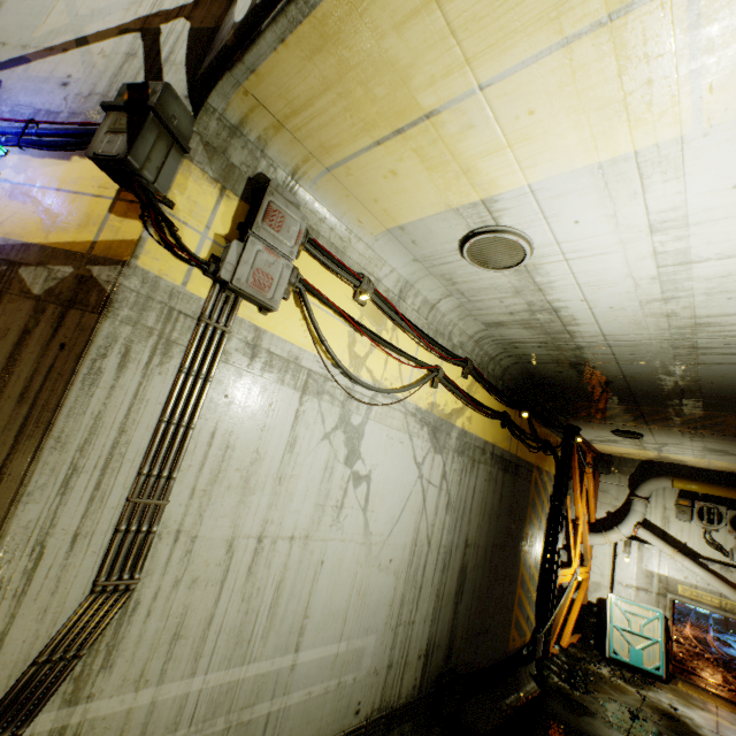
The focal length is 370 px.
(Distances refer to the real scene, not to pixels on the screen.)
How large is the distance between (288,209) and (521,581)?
10.0m

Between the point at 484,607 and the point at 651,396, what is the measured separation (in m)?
5.73

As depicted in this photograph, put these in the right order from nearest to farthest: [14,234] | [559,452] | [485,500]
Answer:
[14,234]
[485,500]
[559,452]

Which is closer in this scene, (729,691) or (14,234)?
(14,234)

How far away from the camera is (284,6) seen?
255cm

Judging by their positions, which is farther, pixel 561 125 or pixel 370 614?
pixel 370 614

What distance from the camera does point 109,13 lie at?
12.8ft

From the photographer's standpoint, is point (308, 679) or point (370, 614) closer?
point (308, 679)

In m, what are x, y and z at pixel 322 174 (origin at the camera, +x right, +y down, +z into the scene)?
(-0.49, -2.10, 3.99)

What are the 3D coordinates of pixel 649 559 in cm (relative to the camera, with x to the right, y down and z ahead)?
(1027, 699, 1344)

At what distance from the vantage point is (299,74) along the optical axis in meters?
3.00

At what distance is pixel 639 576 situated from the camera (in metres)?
13.4

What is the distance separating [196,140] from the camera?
3.34 metres

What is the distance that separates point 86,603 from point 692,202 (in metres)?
5.93

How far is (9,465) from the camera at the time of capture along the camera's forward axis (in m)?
2.61

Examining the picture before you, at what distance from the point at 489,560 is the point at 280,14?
9088 millimetres

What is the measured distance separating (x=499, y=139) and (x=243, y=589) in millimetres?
4859

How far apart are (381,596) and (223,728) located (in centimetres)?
236

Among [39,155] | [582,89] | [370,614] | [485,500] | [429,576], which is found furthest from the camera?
[485,500]

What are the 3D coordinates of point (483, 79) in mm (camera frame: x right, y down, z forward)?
(843, -2102, 2686)

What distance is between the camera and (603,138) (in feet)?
9.43

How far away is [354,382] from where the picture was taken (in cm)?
486

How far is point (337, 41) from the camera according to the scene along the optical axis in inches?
106
